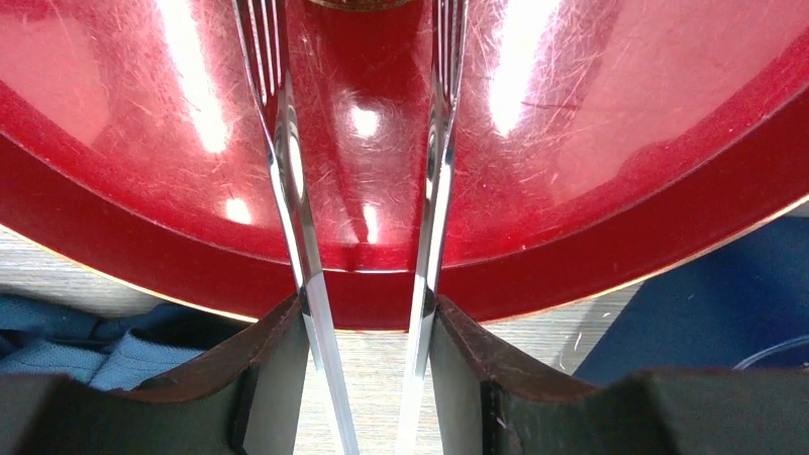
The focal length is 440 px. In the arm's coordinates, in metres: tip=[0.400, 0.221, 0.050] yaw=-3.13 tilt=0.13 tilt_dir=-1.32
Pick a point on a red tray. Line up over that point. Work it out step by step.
Red tray: at (634, 107)
Where the gripper would land: (370, 232)
Offset right in the picture: about 0.083 m
Offset up in the picture: about 0.055 m
Picture right, in the arm's axes = (cos(yaw), sin(yaw)) = (cos(-3.13), sin(-3.13)) = (-1.000, -0.012)
Picture up, in the arm's axes = (-sin(yaw), cos(yaw)) = (0.012, -1.000)
Move = offset right * picture right + offset up * picture up = 0.083 * (-1.000, -0.012) + 0.055 * (0.012, -1.000) = (-0.082, -0.056) m
Target = tip + move = (0.400, 0.221) + (-0.082, -0.056) = (0.318, 0.165) m
Length of the move = sqrt((-0.082)^2 + (-0.056)^2) = 0.099 m
Already lined up (within 0.02 m)? 0.099 >= 0.02, so no
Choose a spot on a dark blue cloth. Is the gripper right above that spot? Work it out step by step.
Dark blue cloth: at (19, 335)
Where the gripper would land: (370, 232)
Offset right in the picture: about -0.172 m
Offset up in the picture: about -0.061 m
Picture right, in the arm's axes = (cos(yaw), sin(yaw)) = (cos(-3.13), sin(-3.13)) = (-1.000, -0.012)
Picture up, in the arm's axes = (-sin(yaw), cos(yaw)) = (0.012, -1.000)
Move = offset right * picture right + offset up * picture up = -0.172 * (-1.000, -0.012) + (-0.061) * (0.012, -1.000) = (0.171, 0.063) m
Target = tip + move = (0.400, 0.221) + (0.171, 0.063) = (0.571, 0.284) m
Length of the move = sqrt(0.171^2 + 0.063^2) = 0.182 m
Lined up (within 0.02 m)? 0.182 >= 0.02, so no
